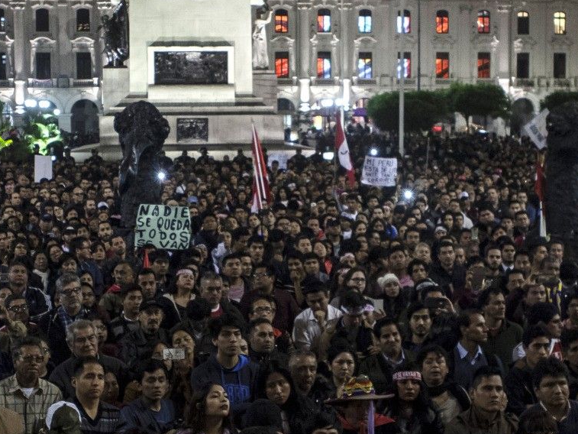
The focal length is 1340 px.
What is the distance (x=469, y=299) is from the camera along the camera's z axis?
443 inches

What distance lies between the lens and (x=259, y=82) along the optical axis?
35.6 meters

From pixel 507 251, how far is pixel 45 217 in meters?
6.79

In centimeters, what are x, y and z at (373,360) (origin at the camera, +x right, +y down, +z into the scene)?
(53, 90, 837)

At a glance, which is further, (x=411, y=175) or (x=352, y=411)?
(x=411, y=175)

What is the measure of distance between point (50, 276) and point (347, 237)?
4.16 metres

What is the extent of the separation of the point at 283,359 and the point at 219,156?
83.6ft

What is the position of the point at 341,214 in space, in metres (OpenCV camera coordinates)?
(0.72, -0.04, 18.40)

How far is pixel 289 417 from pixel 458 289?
5.50 m

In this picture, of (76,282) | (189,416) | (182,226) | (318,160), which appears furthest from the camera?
(318,160)

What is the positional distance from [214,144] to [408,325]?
2390 cm

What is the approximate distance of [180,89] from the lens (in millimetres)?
34262

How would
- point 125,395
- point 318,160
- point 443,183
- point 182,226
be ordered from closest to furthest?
point 125,395 < point 182,226 < point 443,183 < point 318,160

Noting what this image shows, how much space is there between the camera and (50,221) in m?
17.0

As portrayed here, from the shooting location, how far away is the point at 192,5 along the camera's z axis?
1352 inches

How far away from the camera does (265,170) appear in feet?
60.2

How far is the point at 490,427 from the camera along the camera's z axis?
6.79 metres

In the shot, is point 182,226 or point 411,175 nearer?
point 182,226

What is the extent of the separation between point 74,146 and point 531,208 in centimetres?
2625

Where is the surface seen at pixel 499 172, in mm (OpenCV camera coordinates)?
(4444, -940, 28307)

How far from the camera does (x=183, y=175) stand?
24.6 metres

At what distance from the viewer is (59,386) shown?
773 centimetres
